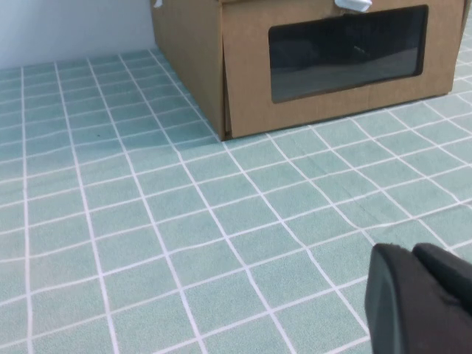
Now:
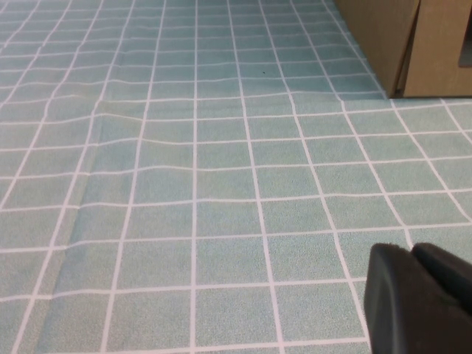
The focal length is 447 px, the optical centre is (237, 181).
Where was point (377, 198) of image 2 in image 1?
[219, 243]
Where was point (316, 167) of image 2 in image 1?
[158, 225]
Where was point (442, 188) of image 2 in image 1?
[276, 219]
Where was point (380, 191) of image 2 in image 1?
[221, 235]
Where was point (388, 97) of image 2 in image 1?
[220, 140]
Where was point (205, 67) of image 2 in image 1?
[34, 140]
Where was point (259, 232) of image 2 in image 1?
[103, 311]
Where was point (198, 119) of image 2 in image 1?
[28, 200]
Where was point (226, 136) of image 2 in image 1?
[61, 212]
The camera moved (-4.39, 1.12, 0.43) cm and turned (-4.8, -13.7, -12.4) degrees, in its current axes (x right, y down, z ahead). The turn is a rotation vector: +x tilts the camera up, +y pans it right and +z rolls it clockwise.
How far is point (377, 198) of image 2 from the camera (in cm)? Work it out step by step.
Match in image 1: (219, 243)
Lens distortion: small
With the camera's turn undone = (219, 243) rotated by (4.8, 13.7, 12.4) degrees = (317, 212)
Parallax in x = 317 - 377 = -60 px
Pixels from centre = 317 - 237 = 80 px
Depth = (focal length * move right - pixels from centre * move ahead) / parallax = (447 * (-4.39) - 80 * 0.43) / (-60) = (-1962.33 - 34.4) / (-60) = -1996.73 / (-60) = 33.3 cm
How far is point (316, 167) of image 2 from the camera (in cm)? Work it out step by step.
Match in image 1: (158, 225)
Lens distortion: small
With the camera's turn undone = (158, 225) rotated by (4.8, 13.7, 12.4) degrees = (262, 181)
Parallax in x = 262 - 316 = -54 px
Pixels from centre = 262 - 237 = 25 px
Depth = (focal length * move right - pixels from centre * move ahead) / parallax = (447 * (-4.39) - 25 * 0.43) / (-54) = (-1962.33 - 10.75) / (-54) = -1973.08 / (-54) = 36.5 cm
